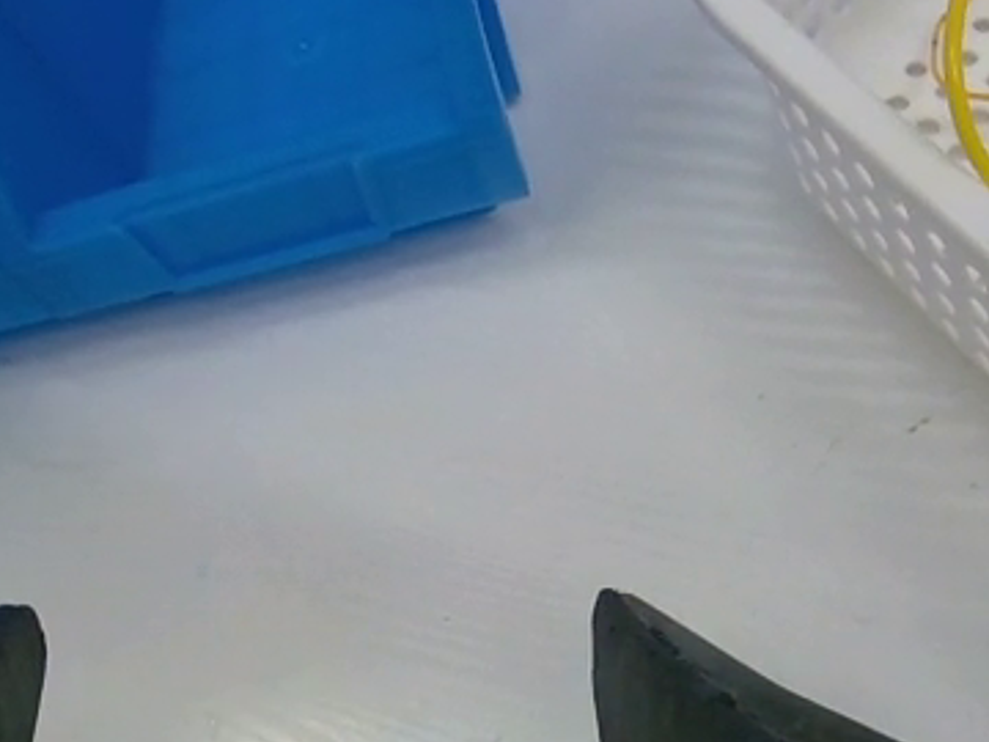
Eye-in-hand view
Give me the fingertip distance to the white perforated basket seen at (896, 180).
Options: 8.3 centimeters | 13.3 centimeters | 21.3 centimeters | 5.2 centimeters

13.3 centimeters

